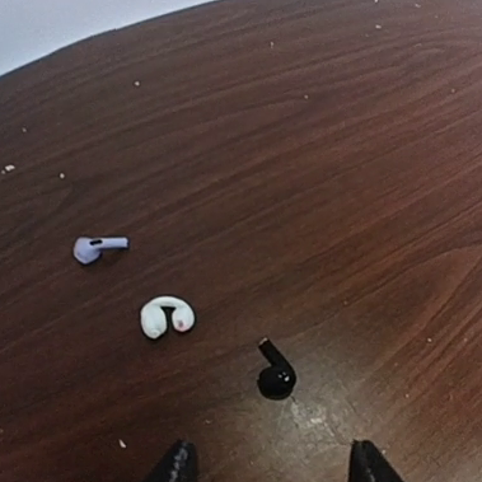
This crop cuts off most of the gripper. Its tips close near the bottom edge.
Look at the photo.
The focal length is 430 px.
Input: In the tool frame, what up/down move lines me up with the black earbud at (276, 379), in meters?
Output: Go 0.061m down.
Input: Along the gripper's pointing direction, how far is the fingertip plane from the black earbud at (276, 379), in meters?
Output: The black earbud at (276, 379): 0.095m.
